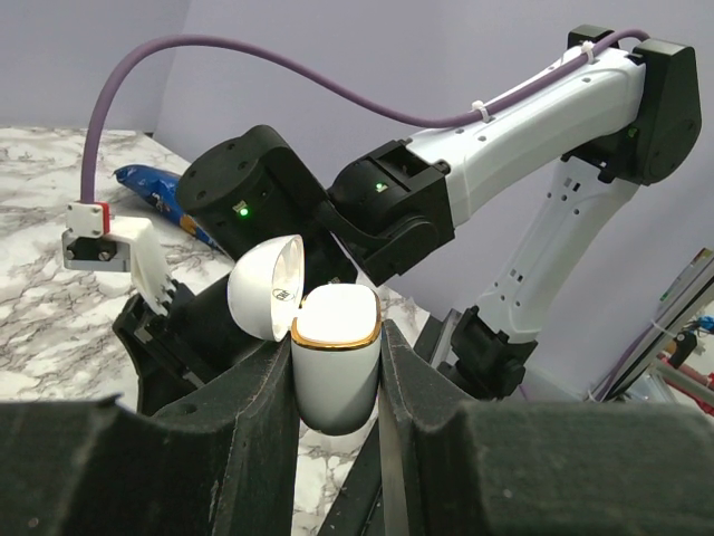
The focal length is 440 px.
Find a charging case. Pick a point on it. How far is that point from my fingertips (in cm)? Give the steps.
Where the fingertips would meet: pixel (341, 328), depth ≈ 14.9 cm
Charging case: pixel (333, 326), depth ≈ 10.4 cm
Ahead = object depth - fingertip depth = 10.4 - 14.9 = -4.5 cm
Right of the fingertips ≈ 0.0 cm
Down from the fingertips ≈ -0.6 cm
Distance = sqrt(ahead^2 + right^2 + down^2) = sqrt((-4.5)^2 + 0.0^2 + (-0.6)^2) = 4.5 cm
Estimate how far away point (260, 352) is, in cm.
11.1
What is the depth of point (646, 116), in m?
0.333
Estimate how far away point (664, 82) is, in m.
0.311
